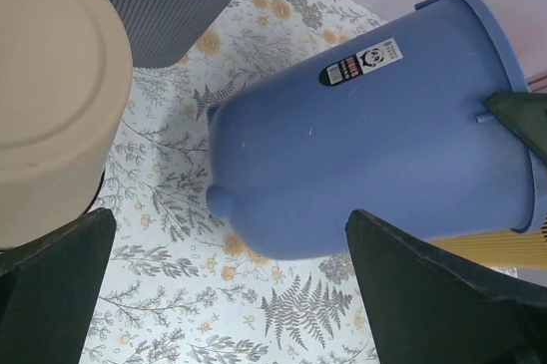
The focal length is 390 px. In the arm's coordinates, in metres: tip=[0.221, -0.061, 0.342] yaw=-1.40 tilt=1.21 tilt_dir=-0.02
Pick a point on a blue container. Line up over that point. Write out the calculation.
Blue container: at (366, 142)
Where the gripper would land: (100, 261)
Gap right in the picture ≈ 0.162 m
Gap up in the picture ≈ 0.086 m
Picture right, in the arm's axes = (cos(yaw), sin(yaw)) = (cos(-1.40), sin(-1.40)) = (0.170, -0.985)
Picture up, in the arm's axes = (-sin(yaw), cos(yaw)) = (0.985, 0.170)
Move = gap right * picture right + gap up * picture up = 0.162 * (0.170, -0.985) + 0.086 * (0.985, 0.170) = (0.112, -0.145) m
New position = tip + move = (0.221, -0.061) + (0.112, -0.145) = (0.333, -0.206) m
Length of the move = sqrt(0.112^2 + (-0.145)^2) = 0.183 m
Lined up already (within 0.02 m)? 0.183 >= 0.02, so no
